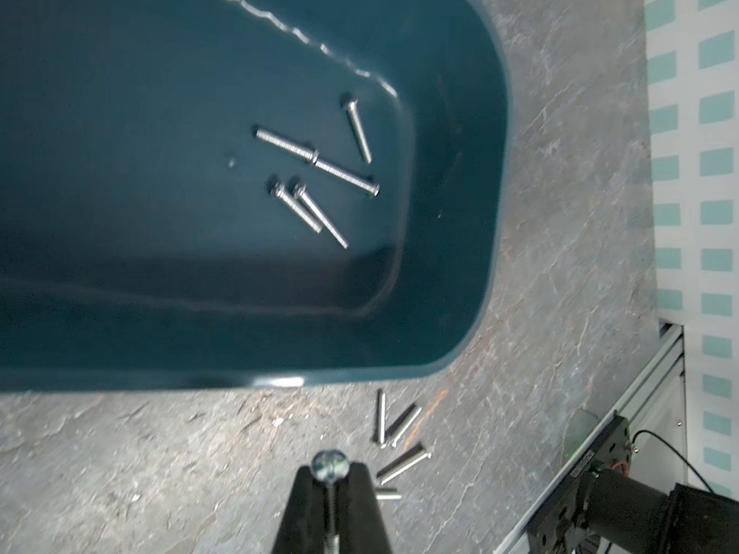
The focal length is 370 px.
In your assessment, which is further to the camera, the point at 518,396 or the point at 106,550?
the point at 518,396

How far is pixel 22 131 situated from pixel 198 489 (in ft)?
0.52

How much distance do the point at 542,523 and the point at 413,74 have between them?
0.38 metres

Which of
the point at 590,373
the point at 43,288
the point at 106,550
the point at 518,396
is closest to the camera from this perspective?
the point at 43,288

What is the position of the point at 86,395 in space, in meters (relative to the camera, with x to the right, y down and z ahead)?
(-0.116, 0.046, 0.137)

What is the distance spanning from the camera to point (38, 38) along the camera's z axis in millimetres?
119

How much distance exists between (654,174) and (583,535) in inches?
17.55

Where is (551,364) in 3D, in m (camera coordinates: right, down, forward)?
(0.169, 0.078, 0.371)

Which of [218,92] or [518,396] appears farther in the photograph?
[518,396]

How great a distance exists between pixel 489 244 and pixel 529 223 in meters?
0.16

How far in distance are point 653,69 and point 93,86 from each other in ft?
2.08

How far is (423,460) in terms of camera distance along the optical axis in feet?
0.88

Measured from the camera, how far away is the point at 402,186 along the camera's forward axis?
23.2cm

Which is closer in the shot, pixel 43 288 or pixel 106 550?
pixel 43 288

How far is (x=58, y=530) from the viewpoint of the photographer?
133 mm

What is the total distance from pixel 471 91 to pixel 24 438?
0.25 m

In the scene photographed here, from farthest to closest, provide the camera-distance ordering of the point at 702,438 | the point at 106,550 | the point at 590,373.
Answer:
the point at 702,438 → the point at 590,373 → the point at 106,550

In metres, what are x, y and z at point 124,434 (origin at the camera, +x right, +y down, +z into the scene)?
(-0.107, 0.064, 0.146)

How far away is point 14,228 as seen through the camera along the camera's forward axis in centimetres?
11.7

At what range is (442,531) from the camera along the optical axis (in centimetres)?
28.5

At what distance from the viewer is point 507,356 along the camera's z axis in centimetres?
32.5

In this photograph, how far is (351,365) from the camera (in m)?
0.14

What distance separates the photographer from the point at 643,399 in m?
0.52
